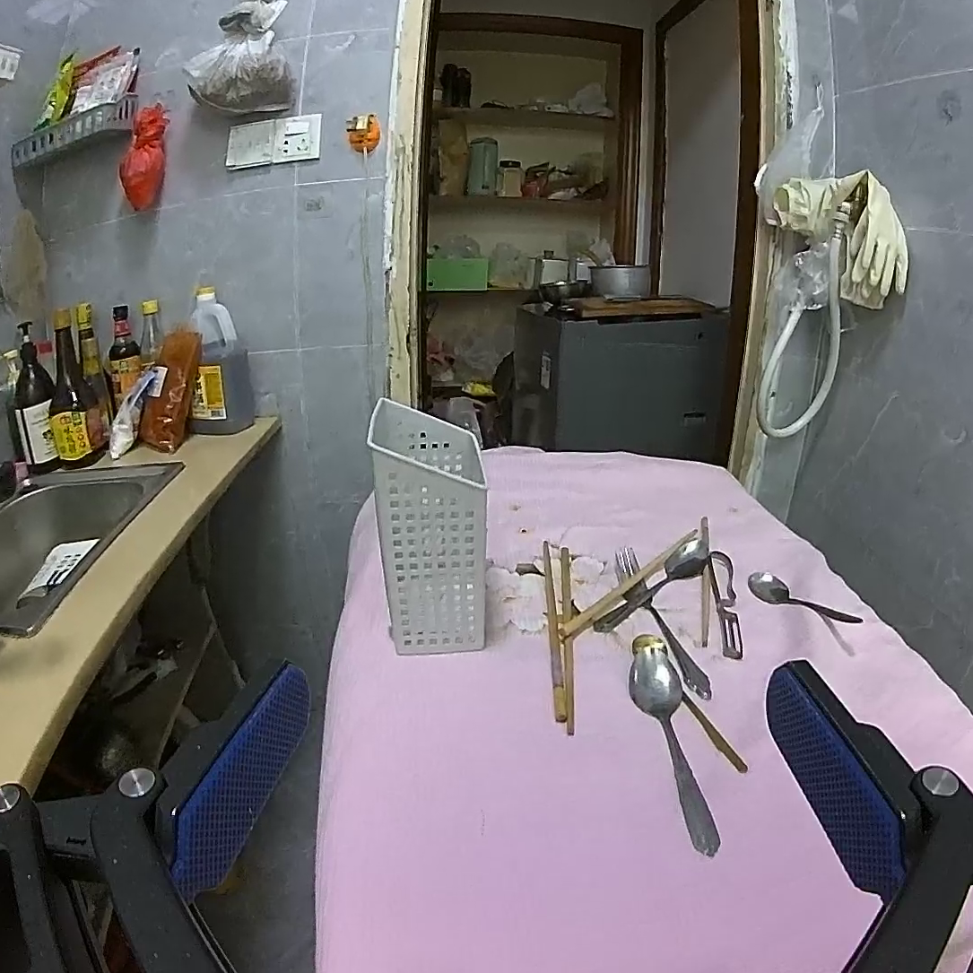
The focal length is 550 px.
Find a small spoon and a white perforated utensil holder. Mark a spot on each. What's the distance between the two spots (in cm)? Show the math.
Small spoon: at (763, 585), depth: about 49.4 cm
White perforated utensil holder: at (430, 487), depth: about 34.4 cm
Offset in the image plane: about 29.6 cm
Depth offset = 49.4 - 34.4 = 15.0 cm
Total distance = sqrt(offset in the image plane^2 + depth offset^2) = sqrt(29.6^2 + 15.0^2) = 33.2 cm
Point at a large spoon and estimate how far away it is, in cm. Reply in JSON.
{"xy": [689, 560], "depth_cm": 52.2}
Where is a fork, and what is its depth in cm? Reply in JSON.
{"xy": [693, 677], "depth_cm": 39.1}
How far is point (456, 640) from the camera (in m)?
0.403
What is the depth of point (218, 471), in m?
0.687
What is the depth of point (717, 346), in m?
1.414
